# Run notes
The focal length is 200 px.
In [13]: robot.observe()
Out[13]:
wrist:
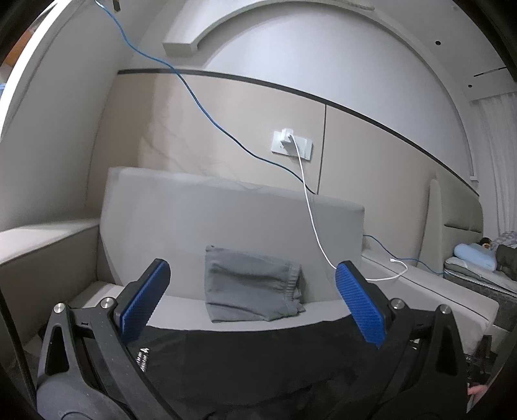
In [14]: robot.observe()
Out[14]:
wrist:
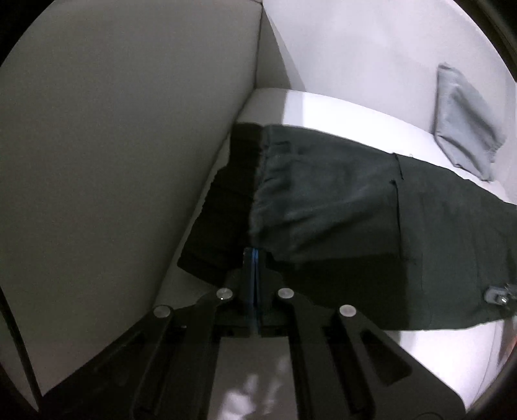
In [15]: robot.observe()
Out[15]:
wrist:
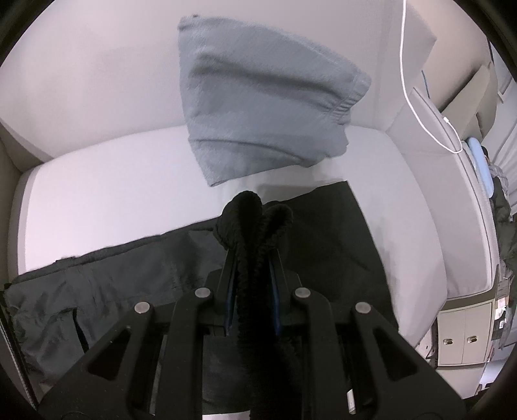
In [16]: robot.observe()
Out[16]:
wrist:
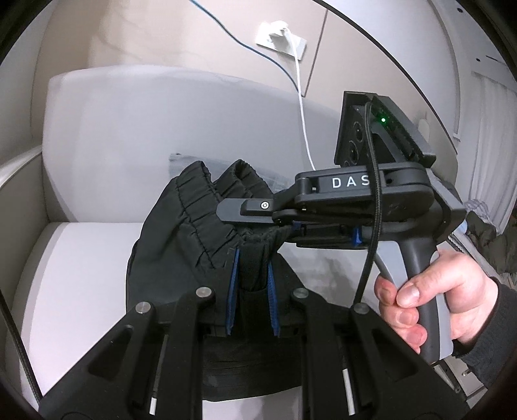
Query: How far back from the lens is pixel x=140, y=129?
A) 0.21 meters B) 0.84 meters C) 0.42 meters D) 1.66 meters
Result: C) 0.42 meters
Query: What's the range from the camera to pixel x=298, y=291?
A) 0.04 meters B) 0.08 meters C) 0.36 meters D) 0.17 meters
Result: B) 0.08 meters
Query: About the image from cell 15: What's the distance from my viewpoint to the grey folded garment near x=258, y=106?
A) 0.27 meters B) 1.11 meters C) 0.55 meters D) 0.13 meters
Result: A) 0.27 meters
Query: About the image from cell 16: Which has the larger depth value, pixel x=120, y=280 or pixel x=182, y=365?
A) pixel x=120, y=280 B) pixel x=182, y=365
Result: A) pixel x=120, y=280
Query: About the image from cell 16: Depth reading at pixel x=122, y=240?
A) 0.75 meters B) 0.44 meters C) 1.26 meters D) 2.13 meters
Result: B) 0.44 meters
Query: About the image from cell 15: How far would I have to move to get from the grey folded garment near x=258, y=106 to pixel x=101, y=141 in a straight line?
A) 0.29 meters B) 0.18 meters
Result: A) 0.29 meters
